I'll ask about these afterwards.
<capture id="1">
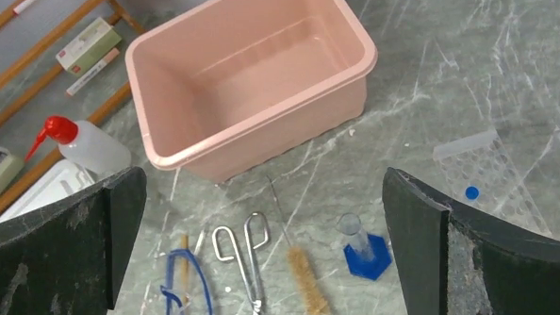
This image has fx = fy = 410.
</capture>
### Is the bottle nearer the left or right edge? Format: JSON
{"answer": "left"}

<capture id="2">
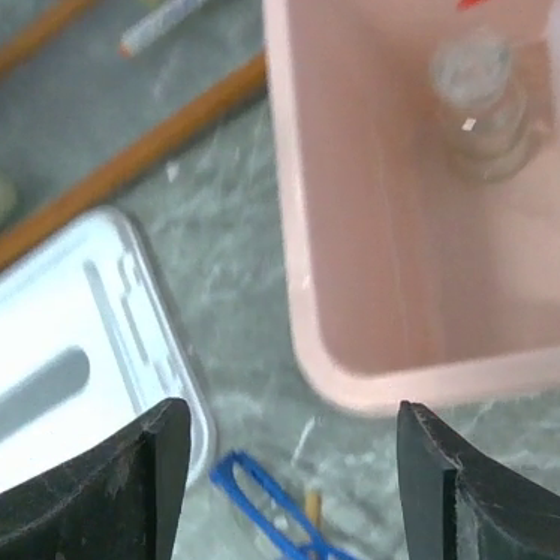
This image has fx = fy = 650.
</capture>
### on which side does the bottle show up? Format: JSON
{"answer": "right"}

